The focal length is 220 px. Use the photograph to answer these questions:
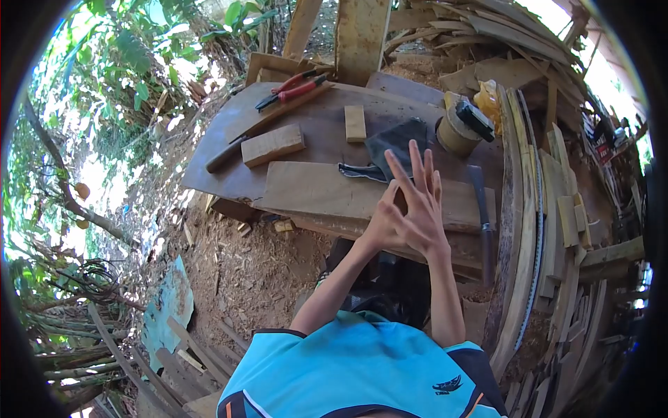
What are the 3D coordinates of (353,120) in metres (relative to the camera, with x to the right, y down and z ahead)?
(0.049, -0.204, 0.441)

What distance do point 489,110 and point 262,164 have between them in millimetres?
678

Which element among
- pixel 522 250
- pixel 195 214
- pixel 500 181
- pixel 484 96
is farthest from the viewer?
pixel 195 214

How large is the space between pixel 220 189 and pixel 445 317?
1.665ft

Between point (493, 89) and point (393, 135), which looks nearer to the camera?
point (393, 135)

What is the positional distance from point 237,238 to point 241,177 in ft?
3.036

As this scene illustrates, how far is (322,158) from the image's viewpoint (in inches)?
16.92

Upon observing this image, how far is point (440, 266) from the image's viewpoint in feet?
0.863

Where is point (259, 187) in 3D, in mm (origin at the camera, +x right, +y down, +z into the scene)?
(-151, -53, 431)

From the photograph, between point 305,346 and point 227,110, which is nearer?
point 305,346

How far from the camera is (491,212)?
374mm

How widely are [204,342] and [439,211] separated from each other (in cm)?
161.8

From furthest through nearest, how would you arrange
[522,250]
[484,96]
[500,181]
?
[484,96] > [500,181] > [522,250]

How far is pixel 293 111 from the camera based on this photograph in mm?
464

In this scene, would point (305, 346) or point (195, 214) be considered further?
point (195, 214)

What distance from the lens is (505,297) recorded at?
1.033 feet

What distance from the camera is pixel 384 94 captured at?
488 millimetres

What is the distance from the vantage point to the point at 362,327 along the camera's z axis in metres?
0.354

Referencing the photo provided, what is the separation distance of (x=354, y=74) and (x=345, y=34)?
0.612ft

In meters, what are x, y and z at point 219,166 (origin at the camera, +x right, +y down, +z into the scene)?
(-0.260, -0.109, 0.442)

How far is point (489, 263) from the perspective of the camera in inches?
12.86

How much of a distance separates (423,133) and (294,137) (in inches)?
11.44

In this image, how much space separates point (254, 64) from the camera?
51.0 centimetres
